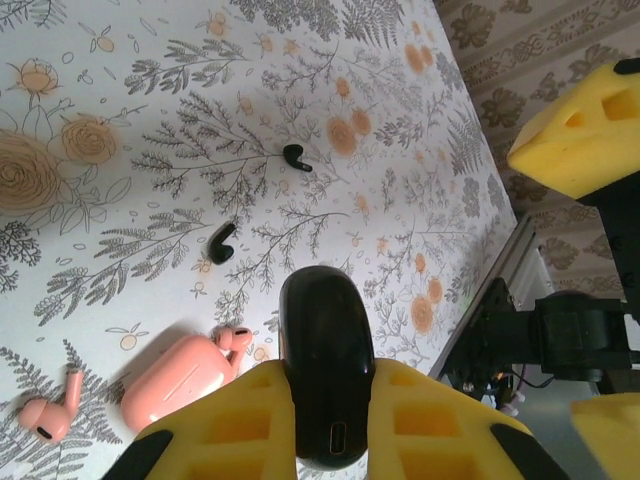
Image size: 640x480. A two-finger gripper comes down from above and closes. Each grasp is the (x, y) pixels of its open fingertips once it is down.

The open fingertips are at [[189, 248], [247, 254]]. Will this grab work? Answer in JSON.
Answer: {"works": true}

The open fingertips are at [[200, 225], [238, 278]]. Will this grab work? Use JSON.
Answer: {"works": false, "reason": "slips"}

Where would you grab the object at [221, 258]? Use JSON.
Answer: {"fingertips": [[197, 244], [242, 255]]}

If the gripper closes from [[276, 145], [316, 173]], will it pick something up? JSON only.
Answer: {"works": true}

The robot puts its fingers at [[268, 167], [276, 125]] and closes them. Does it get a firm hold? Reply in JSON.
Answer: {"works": false, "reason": "misses"}

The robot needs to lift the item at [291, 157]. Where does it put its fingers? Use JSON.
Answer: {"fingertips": [[281, 175], [302, 141]]}

